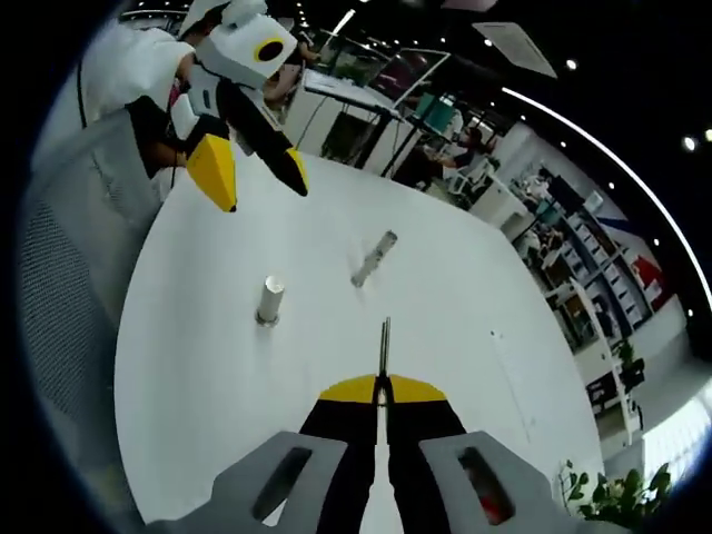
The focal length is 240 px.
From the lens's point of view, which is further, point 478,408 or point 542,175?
point 542,175

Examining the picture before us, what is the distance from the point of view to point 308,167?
1.563 ft

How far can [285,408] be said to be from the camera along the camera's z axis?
0.183 meters

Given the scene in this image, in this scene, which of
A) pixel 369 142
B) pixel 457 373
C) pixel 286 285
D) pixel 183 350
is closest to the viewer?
pixel 183 350

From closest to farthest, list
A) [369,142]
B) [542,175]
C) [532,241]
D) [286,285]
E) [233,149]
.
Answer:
[286,285]
[233,149]
[369,142]
[532,241]
[542,175]

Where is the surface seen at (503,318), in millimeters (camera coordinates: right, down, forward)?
(311, 109, 485)

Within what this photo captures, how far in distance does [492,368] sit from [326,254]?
344mm

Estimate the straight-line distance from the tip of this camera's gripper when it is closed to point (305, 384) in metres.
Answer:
0.118

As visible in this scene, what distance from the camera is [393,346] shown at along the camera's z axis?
0.291 meters

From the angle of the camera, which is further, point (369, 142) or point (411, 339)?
point (369, 142)

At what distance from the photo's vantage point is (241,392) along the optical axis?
0.563ft

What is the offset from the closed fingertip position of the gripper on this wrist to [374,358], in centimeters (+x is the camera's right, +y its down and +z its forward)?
(0.0, 4.0, 14.1)

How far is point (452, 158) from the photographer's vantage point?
2174mm

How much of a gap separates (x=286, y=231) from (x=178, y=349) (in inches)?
8.68

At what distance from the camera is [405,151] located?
6.562ft

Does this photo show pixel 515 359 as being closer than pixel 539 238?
Yes

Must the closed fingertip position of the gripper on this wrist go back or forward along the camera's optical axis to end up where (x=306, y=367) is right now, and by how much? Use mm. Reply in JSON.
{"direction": "forward", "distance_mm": 95}

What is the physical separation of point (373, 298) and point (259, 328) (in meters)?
0.161

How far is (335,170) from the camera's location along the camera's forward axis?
0.525 metres

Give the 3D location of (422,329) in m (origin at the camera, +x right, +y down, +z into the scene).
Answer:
(0.076, 0.085, 0.336)

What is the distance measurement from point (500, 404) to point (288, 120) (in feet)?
7.369

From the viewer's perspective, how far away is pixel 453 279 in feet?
1.543

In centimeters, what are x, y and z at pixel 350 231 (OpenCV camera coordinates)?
(-3.3, -6.9, 40.0)

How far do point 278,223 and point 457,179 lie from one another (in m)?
2.424

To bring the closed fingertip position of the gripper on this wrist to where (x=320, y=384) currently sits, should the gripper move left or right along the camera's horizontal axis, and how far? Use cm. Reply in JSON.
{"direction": "left", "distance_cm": 5.4}

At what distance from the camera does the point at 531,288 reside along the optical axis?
744 mm

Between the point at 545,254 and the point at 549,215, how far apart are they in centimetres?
83.4
